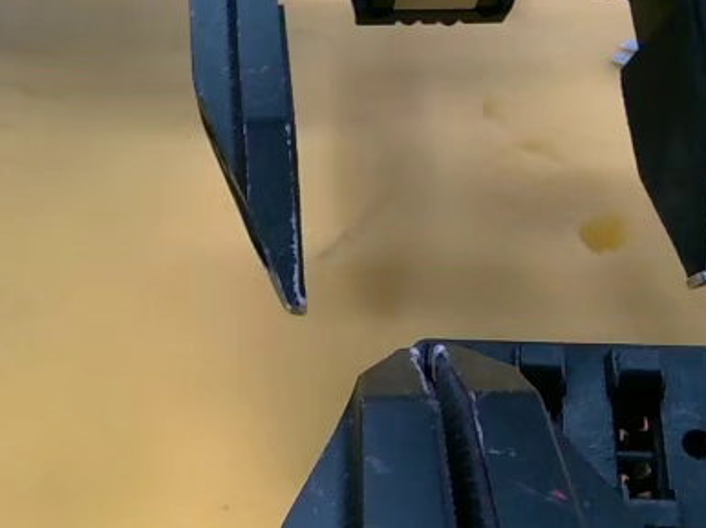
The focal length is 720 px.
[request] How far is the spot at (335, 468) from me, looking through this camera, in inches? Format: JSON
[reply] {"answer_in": 2.8}
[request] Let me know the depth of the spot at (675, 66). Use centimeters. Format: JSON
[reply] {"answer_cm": 13.7}
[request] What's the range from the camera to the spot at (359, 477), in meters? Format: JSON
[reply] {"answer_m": 0.067}
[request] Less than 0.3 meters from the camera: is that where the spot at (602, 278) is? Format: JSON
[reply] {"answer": true}
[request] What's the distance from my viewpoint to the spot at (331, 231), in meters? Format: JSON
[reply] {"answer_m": 0.171}
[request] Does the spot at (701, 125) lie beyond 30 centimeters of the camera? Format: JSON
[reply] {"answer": false}
